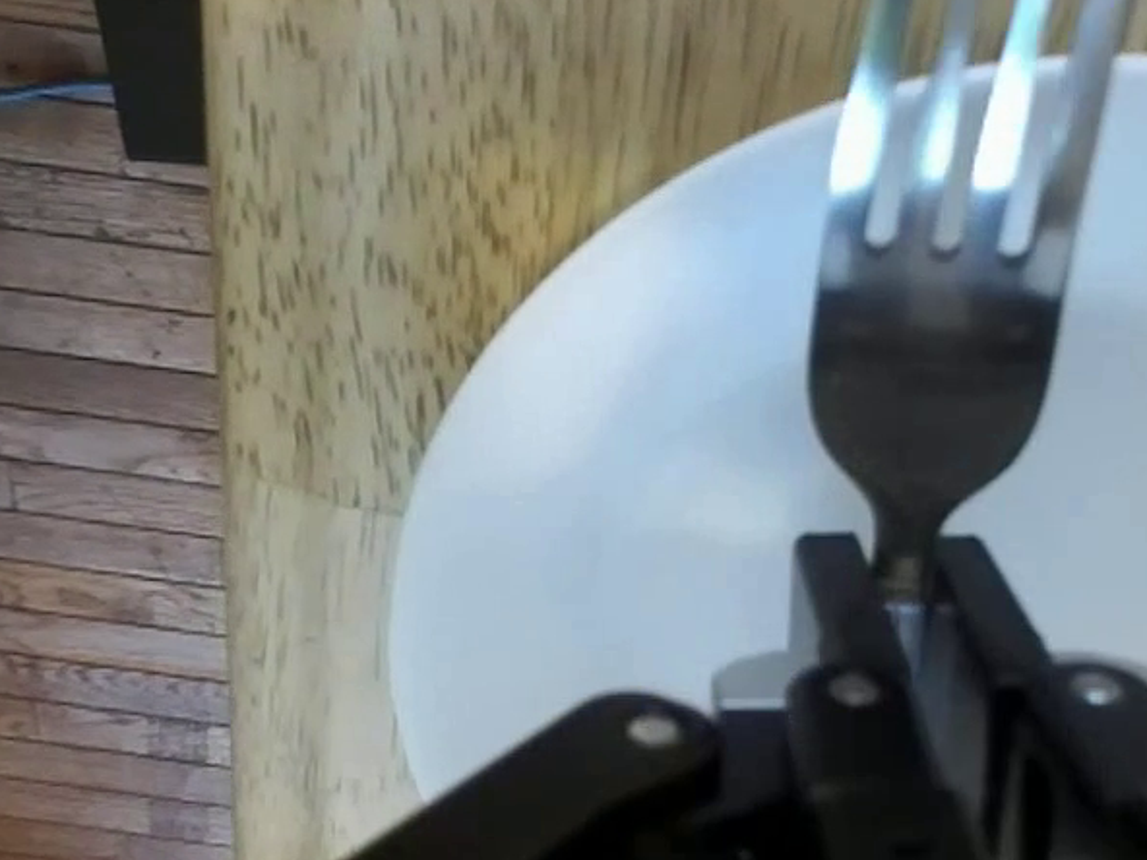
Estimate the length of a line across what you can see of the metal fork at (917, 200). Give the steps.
Actual size ~ 2.9 cm
Edges: (830, 180), (1074, 236)
Size in pixels = sqrt((1074 - 830)**2 + (236 - 180)**2) = 250 px
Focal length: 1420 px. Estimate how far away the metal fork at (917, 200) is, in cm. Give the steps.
Depth = focal length * actual size / size in pixels = 1420 * 2.9 / 250 = 16.5 cm
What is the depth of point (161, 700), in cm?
151.0
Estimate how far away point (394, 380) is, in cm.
19.8
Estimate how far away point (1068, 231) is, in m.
0.164
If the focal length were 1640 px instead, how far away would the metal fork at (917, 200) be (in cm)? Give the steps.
Depth = focal length * actual size / size in pixels = 1640 * 2.9 / 250 = 19.0 cm
